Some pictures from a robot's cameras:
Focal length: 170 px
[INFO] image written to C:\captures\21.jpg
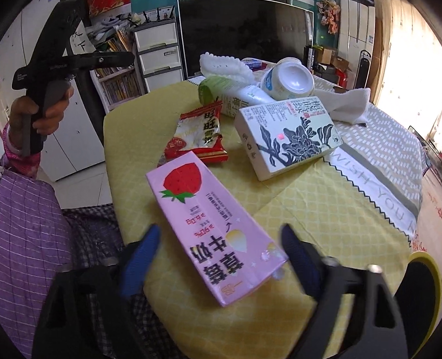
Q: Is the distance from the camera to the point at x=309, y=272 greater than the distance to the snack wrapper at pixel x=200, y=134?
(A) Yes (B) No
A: B
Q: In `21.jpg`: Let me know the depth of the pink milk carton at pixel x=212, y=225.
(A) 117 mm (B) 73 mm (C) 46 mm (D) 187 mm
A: A
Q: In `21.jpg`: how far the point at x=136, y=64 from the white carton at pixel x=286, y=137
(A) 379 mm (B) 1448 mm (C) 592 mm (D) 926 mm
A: B
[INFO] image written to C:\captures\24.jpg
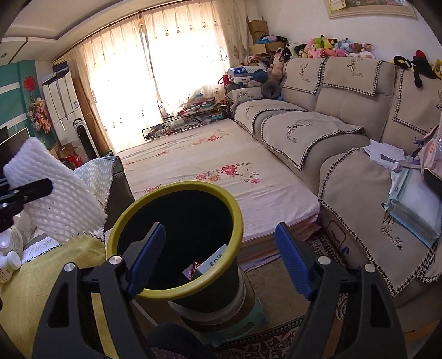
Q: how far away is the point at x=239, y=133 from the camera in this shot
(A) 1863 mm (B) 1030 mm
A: A
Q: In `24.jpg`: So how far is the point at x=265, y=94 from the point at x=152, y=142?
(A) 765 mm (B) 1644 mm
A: B
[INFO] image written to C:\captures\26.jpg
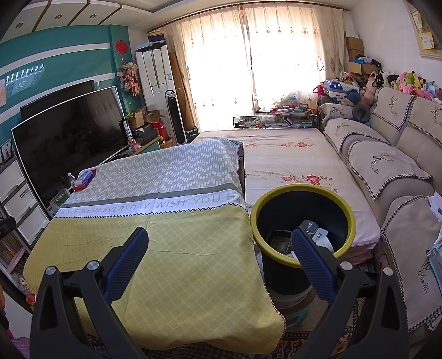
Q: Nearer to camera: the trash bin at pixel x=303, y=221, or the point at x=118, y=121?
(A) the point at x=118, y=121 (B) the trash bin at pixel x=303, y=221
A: B
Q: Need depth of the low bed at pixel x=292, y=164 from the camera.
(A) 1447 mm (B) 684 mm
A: A
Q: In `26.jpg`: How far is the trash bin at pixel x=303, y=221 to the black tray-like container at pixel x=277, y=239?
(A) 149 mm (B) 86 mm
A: B
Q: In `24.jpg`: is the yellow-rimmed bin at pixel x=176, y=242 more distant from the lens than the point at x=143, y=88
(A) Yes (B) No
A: B
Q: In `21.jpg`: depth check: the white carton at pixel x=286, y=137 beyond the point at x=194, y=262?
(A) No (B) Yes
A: B
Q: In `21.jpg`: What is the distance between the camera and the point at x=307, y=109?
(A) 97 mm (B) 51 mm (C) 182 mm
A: C
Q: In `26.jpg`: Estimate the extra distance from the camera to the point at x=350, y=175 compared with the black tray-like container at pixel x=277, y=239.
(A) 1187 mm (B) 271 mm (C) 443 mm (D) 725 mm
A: D
